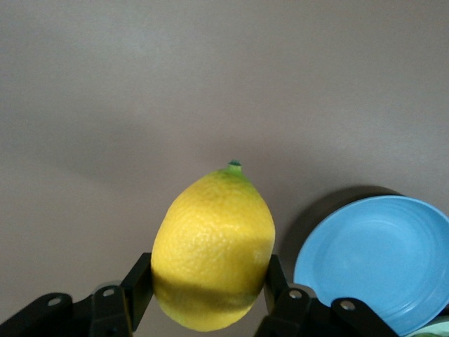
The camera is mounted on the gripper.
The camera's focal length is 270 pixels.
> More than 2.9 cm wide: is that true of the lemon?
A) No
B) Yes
B)
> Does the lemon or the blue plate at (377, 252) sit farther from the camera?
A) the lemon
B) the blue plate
B)
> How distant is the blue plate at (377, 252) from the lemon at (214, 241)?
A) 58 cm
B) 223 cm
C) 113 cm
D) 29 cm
D)
